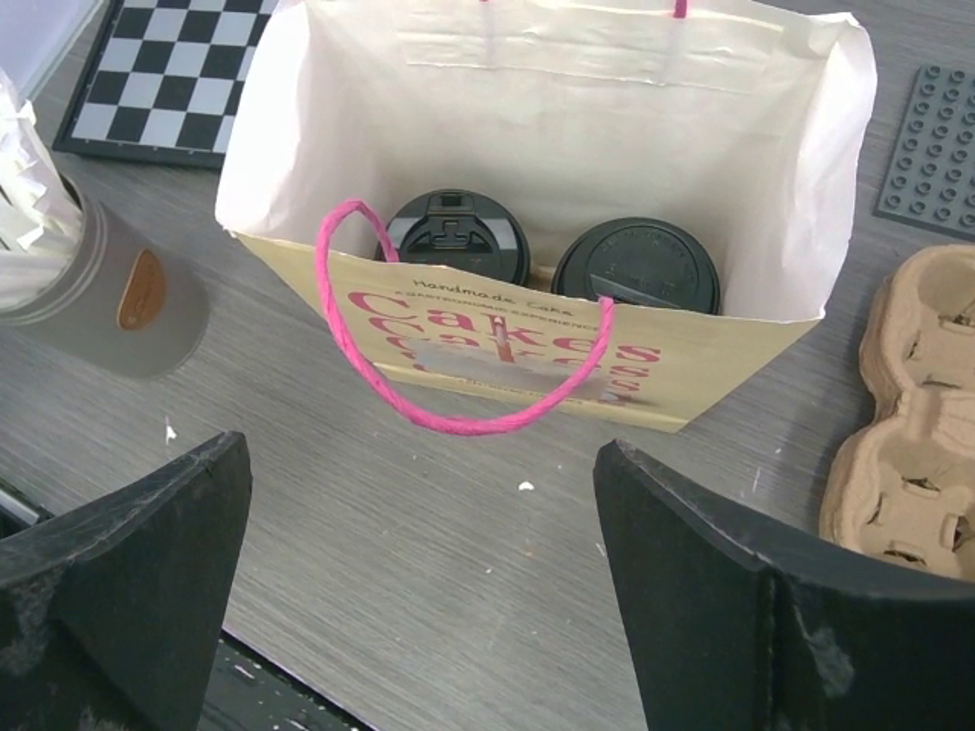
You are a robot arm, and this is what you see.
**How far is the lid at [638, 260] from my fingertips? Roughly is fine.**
25cm

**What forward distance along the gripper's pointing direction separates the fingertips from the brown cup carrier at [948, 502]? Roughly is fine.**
11cm

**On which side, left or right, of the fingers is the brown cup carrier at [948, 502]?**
Right

